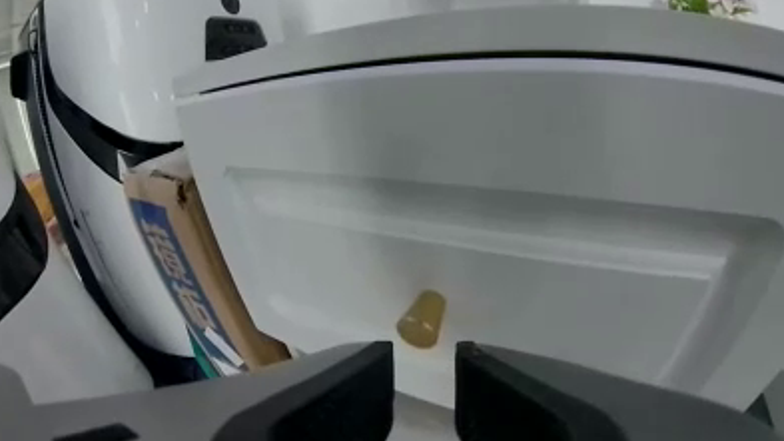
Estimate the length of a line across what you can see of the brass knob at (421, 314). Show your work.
Real size ≈ 2.5 cm
Endpoints: (414, 345), (428, 291)
Size in pixels = sqrt((428 - 414)^2 + (345 - 291)^2) = 56 px
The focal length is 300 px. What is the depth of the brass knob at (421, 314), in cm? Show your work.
Depth = focal length * real size / size in pixels = 300 * 2.5 / 56 = 13.4 cm
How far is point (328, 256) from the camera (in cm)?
16.5
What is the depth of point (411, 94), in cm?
10.6
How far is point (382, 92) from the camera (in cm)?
11.0
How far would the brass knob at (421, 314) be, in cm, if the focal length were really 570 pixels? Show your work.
Depth = focal length * real size / size in pixels = 570 * 2.5 / 56 = 25.4 cm
